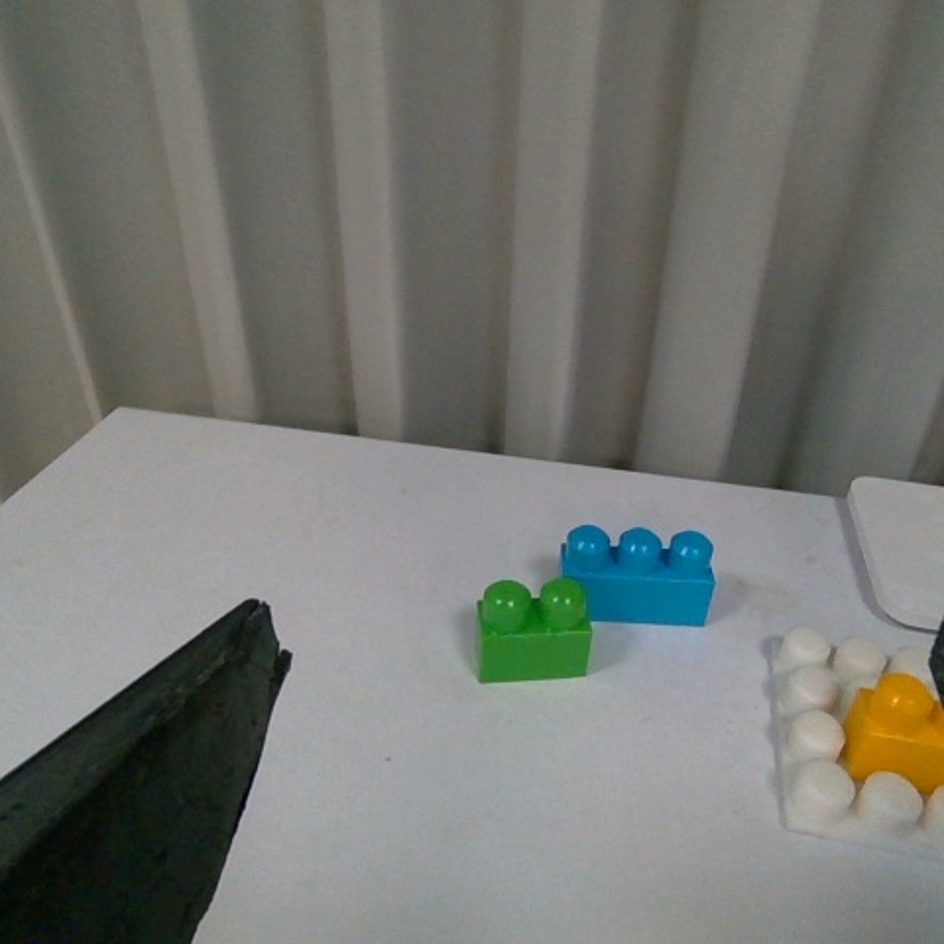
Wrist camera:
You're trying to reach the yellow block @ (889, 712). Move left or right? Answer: Right
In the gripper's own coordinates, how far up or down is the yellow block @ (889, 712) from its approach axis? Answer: 22.0 centimetres down
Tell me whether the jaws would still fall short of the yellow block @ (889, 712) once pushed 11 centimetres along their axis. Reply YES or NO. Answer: YES
